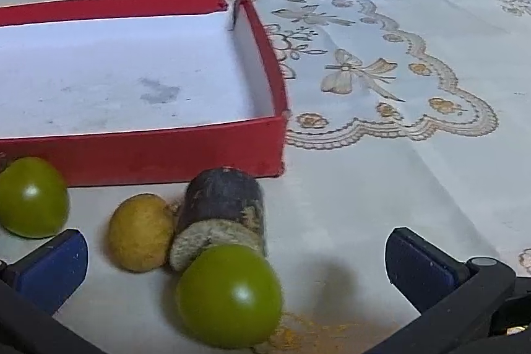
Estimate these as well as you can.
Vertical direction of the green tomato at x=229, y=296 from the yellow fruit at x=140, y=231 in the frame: down
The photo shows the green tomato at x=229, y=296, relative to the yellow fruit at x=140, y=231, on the right.
